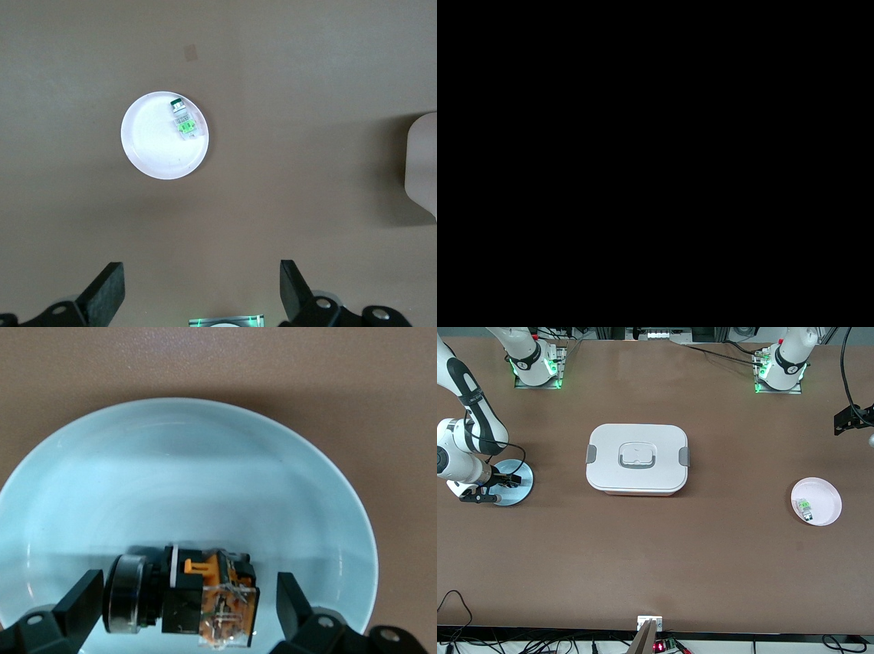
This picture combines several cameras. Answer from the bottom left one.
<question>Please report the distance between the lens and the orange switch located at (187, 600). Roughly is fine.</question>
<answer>The distance from the camera to the orange switch located at (187, 600) is 13 centimetres.</answer>
